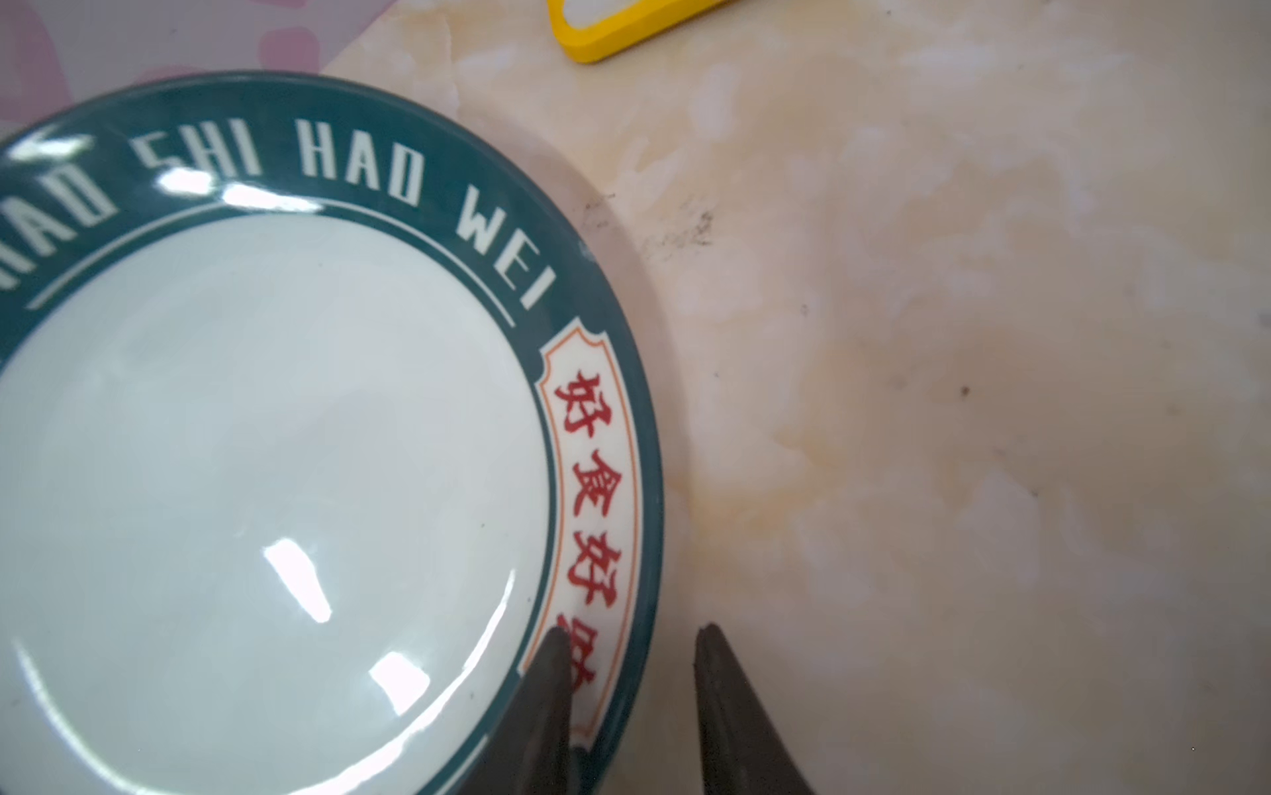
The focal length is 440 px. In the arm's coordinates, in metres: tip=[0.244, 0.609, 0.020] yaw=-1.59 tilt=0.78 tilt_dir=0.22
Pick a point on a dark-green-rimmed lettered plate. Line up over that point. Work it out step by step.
Dark-green-rimmed lettered plate: at (333, 470)
Spot straight below the gripper: (626, 654)
Gap right in the image: about -0.078 m
Gap up in the image: about 0.039 m
Image right, in the arm's axes = (cos(yaw), sin(yaw)) = (cos(-1.59), sin(-1.59)) = (-0.019, -1.000)
Image up, in the arm's axes = (-sin(yaw), cos(yaw)) = (1.000, -0.019)
Move = gap right * image right + gap up * image up = -0.078 * (-0.019, -1.000) + 0.039 * (1.000, -0.019) = (0.040, 0.077) m
New position = tip + move = (0.244, 0.609) + (0.040, 0.077) = (0.284, 0.686) m
Distance to move = sqrt(0.040^2 + 0.077^2) = 0.087 m
Lined up to begin with (within 0.02 m)? 0.087 >= 0.02, so no
